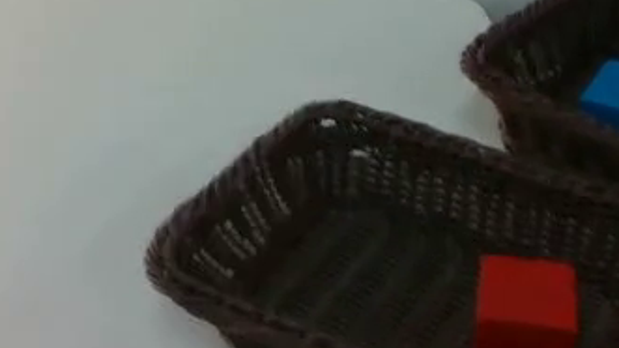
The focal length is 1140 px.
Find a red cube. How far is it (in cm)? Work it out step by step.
Pixel: (528, 320)
Endpoints: (478, 323), (577, 332)
Apparent size = √((577 − 478)² + (332 − 323)²) = 99 px
Actual size ≈ 4.7 cm
Distance = focal length × actual size ÷ apparent size = 1140 × 4.7 ÷ 99 = 54.1 cm
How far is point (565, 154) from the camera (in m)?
0.705
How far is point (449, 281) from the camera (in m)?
0.637
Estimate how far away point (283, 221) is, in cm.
66.0
